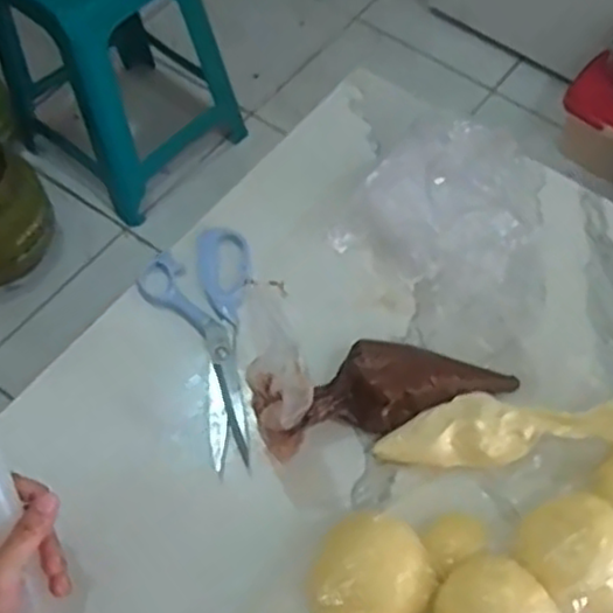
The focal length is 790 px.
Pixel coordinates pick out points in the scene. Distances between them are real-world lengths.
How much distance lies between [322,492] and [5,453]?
228mm

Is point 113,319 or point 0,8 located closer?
point 113,319

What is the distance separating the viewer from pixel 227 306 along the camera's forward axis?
608 millimetres

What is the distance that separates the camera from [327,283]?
0.604 m

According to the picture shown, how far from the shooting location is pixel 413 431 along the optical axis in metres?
0.532

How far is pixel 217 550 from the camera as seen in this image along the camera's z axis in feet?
1.725

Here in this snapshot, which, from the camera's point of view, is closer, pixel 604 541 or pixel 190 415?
pixel 604 541

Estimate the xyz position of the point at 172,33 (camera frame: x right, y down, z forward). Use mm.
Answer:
(-307, -631, 1919)

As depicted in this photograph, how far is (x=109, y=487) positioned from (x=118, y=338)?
116 millimetres

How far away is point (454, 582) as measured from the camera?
46.6 centimetres

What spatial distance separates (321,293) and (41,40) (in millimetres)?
1203

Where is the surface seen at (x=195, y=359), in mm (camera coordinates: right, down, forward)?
(-81, 40, 593)

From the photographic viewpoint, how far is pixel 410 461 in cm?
52.7

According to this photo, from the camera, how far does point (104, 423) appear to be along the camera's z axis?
578 mm

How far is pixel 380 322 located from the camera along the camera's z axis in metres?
0.590

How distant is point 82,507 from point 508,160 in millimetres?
405

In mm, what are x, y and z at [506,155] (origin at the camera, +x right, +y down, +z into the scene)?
(157, -118, 615)

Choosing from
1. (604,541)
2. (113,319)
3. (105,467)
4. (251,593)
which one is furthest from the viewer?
(113,319)

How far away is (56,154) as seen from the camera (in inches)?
67.40

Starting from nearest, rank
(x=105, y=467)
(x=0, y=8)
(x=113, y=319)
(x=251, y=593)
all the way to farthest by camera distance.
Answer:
(x=251, y=593) → (x=105, y=467) → (x=113, y=319) → (x=0, y=8)

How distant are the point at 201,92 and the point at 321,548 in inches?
59.70

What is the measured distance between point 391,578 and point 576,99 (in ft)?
4.453

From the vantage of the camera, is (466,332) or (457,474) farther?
(466,332)
